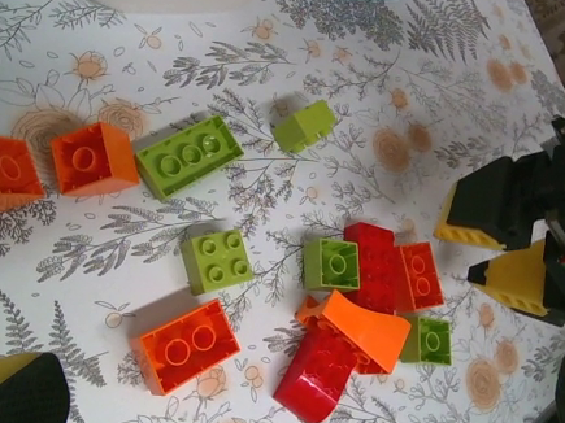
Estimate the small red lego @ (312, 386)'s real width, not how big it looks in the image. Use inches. About 1.4 in
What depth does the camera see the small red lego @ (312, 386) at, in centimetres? About 30.0 cm
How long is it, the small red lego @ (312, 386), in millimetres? About 55 mm
